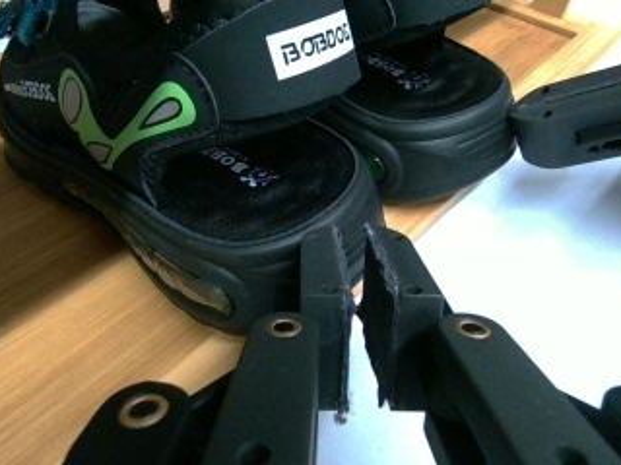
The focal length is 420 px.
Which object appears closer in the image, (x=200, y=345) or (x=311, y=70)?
(x=311, y=70)

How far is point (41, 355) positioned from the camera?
0.129 m

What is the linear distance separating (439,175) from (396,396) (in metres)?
0.088

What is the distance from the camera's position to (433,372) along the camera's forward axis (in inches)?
2.90

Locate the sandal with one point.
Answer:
(224, 175)

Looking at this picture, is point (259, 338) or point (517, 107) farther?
point (517, 107)

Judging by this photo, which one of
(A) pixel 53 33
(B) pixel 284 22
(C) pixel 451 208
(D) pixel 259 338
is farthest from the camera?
(C) pixel 451 208

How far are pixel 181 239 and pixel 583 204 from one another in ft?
0.525

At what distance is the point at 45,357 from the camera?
12.8 centimetres

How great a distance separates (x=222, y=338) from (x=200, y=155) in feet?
0.190

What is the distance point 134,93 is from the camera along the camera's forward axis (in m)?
0.106

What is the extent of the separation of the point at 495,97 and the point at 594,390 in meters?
0.099

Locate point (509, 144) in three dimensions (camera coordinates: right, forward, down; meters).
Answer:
(0.071, 0.149, -0.032)

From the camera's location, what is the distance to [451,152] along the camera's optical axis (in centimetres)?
14.1

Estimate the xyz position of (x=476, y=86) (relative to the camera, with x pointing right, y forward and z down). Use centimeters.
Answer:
(5.8, 14.7, -5.1)

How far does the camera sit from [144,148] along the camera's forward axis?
111 mm

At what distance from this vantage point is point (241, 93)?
9.7 cm

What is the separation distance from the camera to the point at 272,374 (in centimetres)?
5.9
